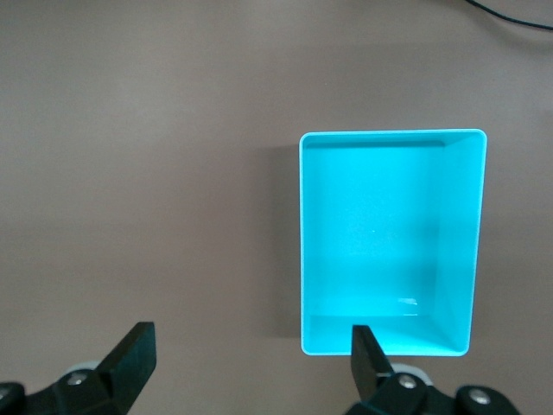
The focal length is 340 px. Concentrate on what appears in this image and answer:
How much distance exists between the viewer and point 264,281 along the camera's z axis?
22.92 inches

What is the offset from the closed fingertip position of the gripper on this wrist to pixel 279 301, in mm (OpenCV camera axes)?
(12, 102, 423)

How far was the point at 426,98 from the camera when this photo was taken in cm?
52.0

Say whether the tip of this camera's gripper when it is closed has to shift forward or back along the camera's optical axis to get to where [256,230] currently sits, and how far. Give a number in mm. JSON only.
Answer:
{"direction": "forward", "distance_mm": 404}

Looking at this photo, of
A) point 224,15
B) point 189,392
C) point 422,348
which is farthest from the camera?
point 189,392

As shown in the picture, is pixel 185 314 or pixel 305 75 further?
pixel 185 314

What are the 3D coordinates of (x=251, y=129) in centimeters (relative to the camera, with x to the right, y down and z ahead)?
(-4.5, -12.9, 54.1)

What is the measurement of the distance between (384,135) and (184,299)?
432 millimetres

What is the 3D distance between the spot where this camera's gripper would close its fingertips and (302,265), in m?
0.317

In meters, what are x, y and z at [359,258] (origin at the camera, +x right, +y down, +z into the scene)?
(0.138, 0.085, 0.566)

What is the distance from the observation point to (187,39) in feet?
1.716

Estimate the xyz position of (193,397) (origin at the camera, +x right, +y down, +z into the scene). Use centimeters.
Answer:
(-16.0, 35.6, 62.7)

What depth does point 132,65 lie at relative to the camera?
53.4 cm

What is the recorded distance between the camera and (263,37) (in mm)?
517

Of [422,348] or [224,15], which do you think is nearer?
[422,348]

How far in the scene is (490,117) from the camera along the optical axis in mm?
519

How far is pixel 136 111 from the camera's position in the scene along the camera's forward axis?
0.546 metres

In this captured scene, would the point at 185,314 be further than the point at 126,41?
Yes

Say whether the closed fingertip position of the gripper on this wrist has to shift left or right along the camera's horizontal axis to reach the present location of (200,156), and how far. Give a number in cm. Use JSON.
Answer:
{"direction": "left", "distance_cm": 11.7}

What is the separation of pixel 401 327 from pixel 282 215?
0.875 ft

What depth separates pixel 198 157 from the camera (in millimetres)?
553

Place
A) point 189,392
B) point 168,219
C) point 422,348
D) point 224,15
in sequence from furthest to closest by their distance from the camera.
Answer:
point 189,392 → point 168,219 → point 224,15 → point 422,348

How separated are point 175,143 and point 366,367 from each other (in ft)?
1.649

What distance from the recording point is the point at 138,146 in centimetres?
55.5

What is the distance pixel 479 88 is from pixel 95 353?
0.807 m

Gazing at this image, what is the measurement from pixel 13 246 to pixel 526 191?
88.5 cm

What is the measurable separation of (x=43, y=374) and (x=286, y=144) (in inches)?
24.93
